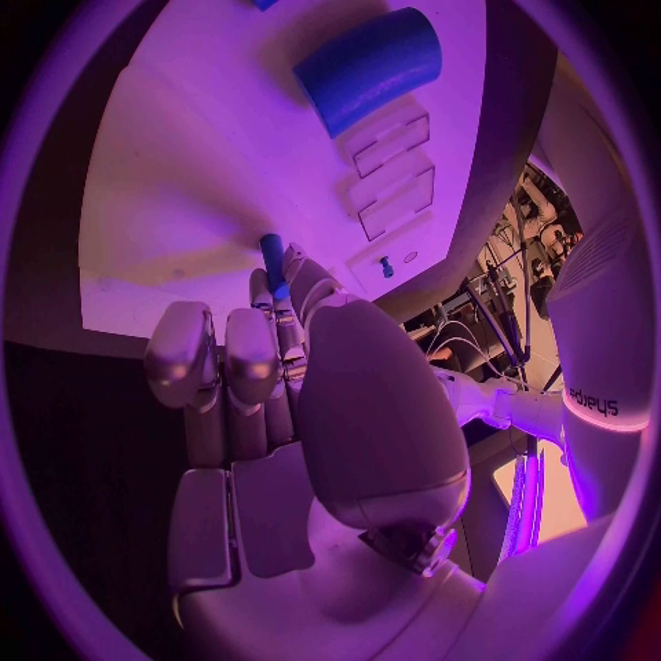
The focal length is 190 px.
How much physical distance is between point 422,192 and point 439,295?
543mm

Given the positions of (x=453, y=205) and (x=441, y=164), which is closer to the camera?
(x=441, y=164)

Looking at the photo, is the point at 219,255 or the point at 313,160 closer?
the point at 313,160

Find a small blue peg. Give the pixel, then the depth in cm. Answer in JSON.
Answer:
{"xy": [274, 256], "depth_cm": 12.2}

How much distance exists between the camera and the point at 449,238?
24.5 cm

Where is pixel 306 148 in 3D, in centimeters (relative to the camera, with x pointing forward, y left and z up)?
(8.9, 1.2, 8.7)

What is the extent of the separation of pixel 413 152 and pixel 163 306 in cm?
24.3

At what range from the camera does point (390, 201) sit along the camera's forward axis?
0.126 m

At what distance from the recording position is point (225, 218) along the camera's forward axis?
0.351 feet

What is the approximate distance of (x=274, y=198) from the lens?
0.367ft

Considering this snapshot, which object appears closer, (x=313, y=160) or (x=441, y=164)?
(x=313, y=160)

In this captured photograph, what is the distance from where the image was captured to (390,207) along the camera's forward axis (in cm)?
13.1

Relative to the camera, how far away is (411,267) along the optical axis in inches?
11.04

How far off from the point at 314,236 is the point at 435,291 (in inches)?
19.15

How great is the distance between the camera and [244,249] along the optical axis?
0.139 metres

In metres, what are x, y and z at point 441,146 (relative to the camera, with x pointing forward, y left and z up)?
(0.104, -0.094, 0.120)

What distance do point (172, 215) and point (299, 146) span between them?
0.087 metres

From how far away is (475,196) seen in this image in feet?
0.563
